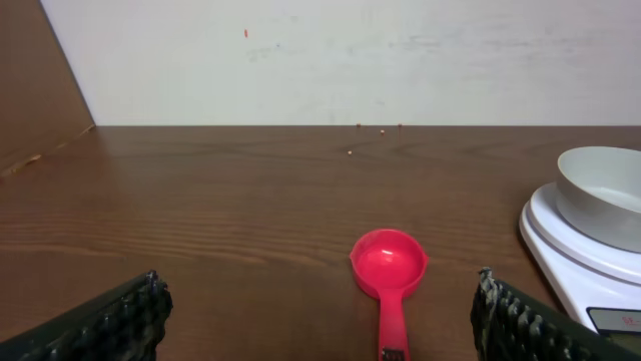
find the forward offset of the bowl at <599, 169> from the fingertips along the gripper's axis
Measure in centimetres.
About 22.8 cm, forward only.
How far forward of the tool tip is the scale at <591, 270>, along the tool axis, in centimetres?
13.7 cm along the approach axis.
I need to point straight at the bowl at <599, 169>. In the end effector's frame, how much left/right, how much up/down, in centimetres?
The alignment correction needed for the bowl at <599, 169> in gripper coordinates is 28.1 cm to the right and 6.2 cm down.
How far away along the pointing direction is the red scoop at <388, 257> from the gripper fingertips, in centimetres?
17.3 cm.
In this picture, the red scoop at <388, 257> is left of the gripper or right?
Easy: right.
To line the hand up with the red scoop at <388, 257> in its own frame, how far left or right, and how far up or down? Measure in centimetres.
Go 6.2 cm to the right and 12.7 cm down.
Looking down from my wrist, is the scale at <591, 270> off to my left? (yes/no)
no
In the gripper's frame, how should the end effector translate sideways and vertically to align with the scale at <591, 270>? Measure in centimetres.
In gripper coordinates, pointing the fingers straight at the scale at <591, 270> calls for a shift of 22.3 cm to the right and 11.2 cm down.
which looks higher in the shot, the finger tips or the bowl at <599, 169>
In the shot, the bowl at <599, 169> appears higher than the finger tips.
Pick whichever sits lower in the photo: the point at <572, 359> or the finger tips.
The point at <572, 359> is lower in the photo.
